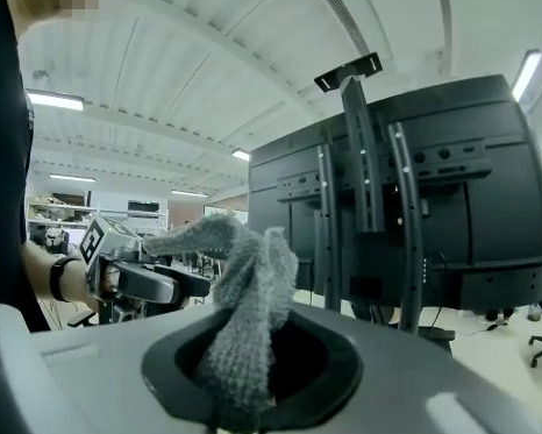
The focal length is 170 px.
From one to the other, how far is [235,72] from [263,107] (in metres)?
0.68

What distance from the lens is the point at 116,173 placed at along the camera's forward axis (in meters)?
3.80

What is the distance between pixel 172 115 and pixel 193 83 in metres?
0.78

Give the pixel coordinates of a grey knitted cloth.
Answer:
(247, 303)

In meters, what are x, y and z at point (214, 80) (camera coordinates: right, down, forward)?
(-0.621, -1.537, 1.605)

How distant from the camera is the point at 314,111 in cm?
220.1

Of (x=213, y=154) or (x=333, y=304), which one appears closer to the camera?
(x=333, y=304)

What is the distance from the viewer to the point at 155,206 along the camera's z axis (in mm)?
4714

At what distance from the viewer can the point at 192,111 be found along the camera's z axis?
6.837 ft

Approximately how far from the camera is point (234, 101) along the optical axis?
199.3cm

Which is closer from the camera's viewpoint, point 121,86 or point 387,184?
point 387,184

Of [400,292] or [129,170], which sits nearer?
[400,292]

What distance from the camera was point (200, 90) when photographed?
1.72 m

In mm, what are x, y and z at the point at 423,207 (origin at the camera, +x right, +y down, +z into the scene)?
(371, -19, 354)

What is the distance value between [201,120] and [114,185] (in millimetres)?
3662

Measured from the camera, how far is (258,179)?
891mm

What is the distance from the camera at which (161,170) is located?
3.77 metres

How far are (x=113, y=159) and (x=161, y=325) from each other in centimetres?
449.7
